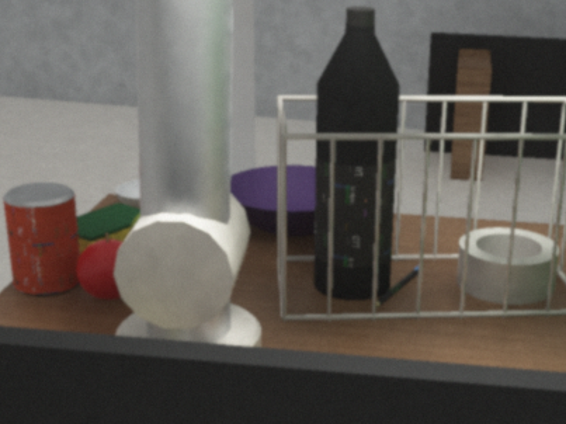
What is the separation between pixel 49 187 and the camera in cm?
108.5

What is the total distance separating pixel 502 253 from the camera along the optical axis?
1137 millimetres

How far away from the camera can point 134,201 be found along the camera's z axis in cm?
130.8

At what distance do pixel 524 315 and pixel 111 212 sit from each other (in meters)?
0.538

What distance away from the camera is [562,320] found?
1017mm

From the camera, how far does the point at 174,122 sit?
0.820 m

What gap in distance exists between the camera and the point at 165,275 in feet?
2.791

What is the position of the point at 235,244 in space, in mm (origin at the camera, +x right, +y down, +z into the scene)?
(-43, 30, 875)

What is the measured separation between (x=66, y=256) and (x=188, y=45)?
365 millimetres

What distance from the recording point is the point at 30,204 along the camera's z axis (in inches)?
40.90

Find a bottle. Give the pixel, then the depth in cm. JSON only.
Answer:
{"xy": [356, 107], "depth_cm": 99.2}

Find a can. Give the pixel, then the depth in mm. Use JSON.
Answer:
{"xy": [42, 237], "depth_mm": 1050}

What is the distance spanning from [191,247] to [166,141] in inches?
3.67

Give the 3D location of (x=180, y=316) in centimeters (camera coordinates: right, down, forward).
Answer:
(-9.1, 9.3, 86.3)

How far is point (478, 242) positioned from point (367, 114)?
229mm

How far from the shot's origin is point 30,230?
3.434 feet
